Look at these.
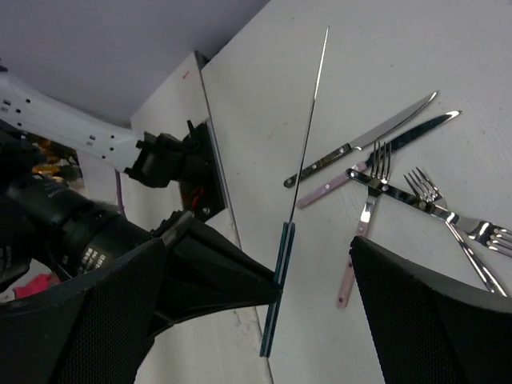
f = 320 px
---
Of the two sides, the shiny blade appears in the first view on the right.
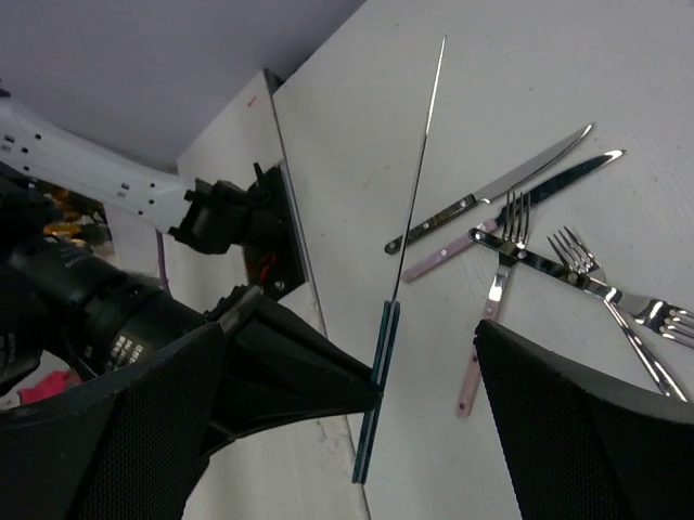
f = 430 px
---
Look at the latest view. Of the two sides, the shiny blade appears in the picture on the right.
